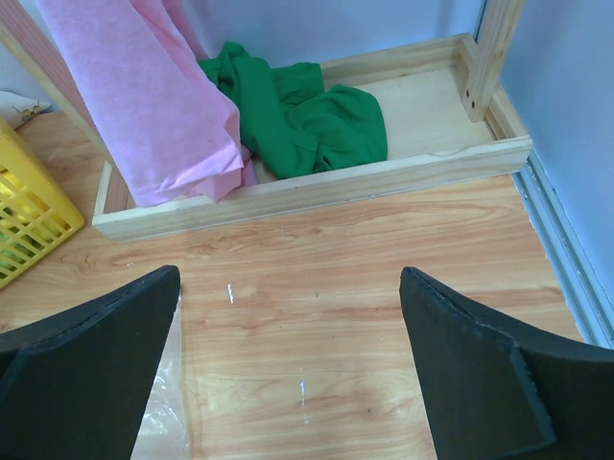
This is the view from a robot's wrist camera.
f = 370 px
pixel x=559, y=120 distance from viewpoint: 47 cm.
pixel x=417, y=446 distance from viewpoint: 35 cm.
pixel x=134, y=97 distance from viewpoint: 24 cm.
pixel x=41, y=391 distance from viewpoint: 7 cm.
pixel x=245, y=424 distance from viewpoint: 38 cm.
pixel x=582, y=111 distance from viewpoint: 43 cm.
